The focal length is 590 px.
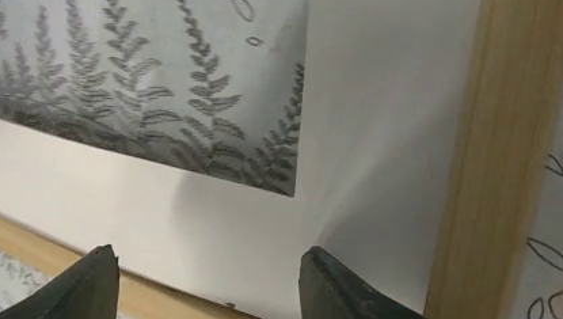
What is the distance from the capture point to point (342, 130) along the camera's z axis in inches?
5.67

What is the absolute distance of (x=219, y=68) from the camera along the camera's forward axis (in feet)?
0.538

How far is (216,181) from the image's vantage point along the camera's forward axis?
0.551 feet

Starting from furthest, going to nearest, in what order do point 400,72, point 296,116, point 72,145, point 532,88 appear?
1. point 72,145
2. point 296,116
3. point 400,72
4. point 532,88

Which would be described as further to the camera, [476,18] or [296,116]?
[296,116]

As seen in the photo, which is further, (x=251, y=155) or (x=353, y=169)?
(x=251, y=155)

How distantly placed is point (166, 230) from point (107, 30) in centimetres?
6.6

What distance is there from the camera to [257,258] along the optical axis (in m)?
0.161

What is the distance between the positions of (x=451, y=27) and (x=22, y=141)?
0.521 ft

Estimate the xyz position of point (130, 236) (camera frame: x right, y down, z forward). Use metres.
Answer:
(-0.049, 0.025, 0.186)

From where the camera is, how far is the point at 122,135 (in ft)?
0.623

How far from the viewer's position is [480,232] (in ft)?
0.400

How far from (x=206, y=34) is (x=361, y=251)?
0.237 ft

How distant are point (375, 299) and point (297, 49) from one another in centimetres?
7.0

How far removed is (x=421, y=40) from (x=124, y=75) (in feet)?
0.316

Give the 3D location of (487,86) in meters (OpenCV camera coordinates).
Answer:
(0.038, -0.013, 0.115)

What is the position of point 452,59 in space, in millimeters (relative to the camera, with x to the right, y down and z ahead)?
(34, -20, 126)

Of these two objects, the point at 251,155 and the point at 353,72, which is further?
the point at 251,155

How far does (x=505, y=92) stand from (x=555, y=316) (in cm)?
5.3

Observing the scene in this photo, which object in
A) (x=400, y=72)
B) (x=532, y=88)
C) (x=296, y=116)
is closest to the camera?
(x=532, y=88)

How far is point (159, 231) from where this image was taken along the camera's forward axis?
0.179 m

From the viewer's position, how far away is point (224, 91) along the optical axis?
0.165m

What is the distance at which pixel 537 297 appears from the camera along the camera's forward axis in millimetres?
133
